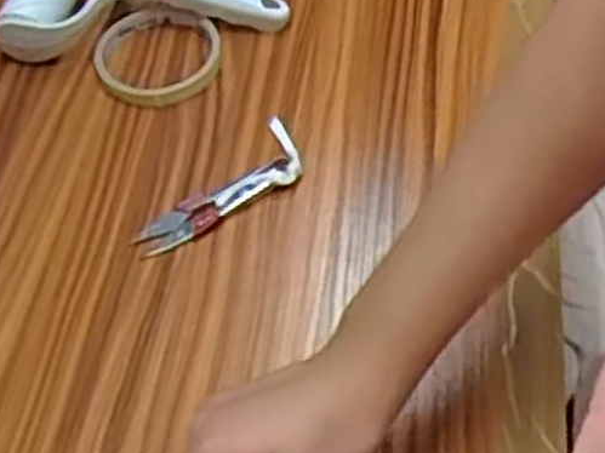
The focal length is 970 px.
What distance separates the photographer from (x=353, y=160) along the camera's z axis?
0.610 m

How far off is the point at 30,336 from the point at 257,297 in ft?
0.413

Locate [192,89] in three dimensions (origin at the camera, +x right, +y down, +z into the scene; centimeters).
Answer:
(-7.3, -9.2, 64.8)

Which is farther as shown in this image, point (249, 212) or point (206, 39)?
point (206, 39)

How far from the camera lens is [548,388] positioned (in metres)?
0.512

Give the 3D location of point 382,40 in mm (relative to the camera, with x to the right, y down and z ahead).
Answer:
(57, -133, 679)

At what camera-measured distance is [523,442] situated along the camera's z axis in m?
0.490

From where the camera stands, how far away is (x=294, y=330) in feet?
1.768

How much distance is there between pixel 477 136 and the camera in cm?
42.4

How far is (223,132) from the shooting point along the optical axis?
0.636 m

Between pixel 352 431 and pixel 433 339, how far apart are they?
53 mm

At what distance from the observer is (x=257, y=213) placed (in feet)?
1.930

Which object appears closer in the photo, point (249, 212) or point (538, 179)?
point (538, 179)

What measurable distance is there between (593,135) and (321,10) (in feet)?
1.074

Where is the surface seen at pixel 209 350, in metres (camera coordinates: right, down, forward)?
(-0.049, 0.066, 0.537)

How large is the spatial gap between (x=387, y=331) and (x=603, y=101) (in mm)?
137

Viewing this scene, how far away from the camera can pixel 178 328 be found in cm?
54.9

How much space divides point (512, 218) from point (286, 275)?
179 millimetres

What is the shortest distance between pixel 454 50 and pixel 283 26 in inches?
4.83

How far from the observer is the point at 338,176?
60.1cm

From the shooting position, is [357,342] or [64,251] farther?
[64,251]

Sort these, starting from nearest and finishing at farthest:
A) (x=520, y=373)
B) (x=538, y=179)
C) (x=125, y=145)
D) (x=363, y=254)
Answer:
(x=538, y=179) → (x=520, y=373) → (x=363, y=254) → (x=125, y=145)

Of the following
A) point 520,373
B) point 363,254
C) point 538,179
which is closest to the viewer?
point 538,179
